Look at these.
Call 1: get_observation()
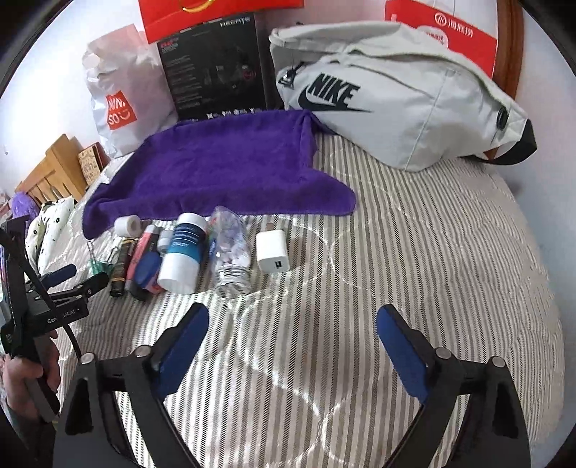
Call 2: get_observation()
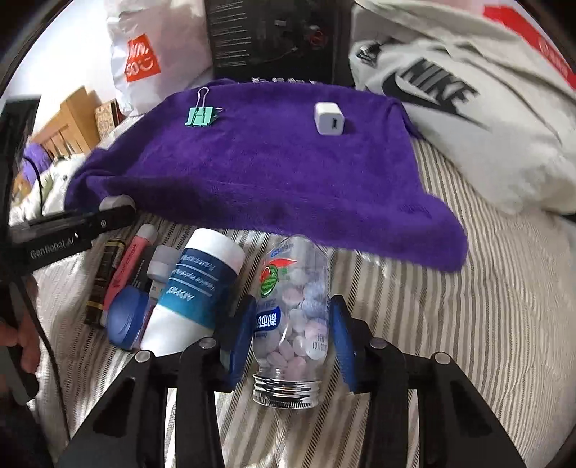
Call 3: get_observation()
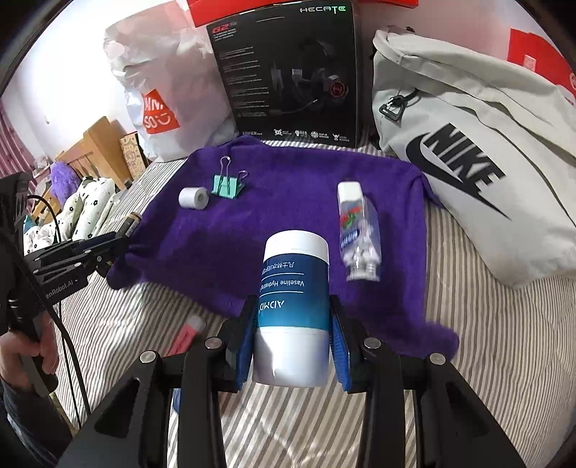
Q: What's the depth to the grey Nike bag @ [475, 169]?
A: The camera is 0.147 metres from the grey Nike bag @ [475, 169].
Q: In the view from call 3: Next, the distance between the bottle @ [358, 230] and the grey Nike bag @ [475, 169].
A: The distance is about 0.136 metres.
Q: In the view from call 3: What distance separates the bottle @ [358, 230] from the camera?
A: About 0.183 metres.
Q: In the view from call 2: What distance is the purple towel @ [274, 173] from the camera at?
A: 0.180 metres from the camera.
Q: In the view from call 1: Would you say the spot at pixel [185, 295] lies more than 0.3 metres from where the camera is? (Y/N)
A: N
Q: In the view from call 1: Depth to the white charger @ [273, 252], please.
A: I'd estimate 0.182 metres.
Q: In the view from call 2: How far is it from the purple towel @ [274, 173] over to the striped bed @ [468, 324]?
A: About 0.193 metres, straight-line.
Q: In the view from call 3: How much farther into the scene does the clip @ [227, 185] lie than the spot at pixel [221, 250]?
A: Roughly 0.036 metres farther from the camera.
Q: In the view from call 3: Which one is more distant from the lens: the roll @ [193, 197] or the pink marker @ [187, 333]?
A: I'd go with the roll.
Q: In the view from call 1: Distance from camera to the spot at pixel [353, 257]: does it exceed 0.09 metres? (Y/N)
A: Y
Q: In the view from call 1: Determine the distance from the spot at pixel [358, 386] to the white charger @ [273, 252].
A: Around 0.127 metres, point to point.
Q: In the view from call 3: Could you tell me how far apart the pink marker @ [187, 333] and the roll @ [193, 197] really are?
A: My estimate is 0.166 metres.
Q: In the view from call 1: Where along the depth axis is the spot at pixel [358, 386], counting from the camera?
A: About 0.137 metres.
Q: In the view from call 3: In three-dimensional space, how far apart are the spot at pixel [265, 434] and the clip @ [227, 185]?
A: It's about 0.280 metres.
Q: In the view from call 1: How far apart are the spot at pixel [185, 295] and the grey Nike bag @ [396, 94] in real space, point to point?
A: About 0.319 metres, straight-line.
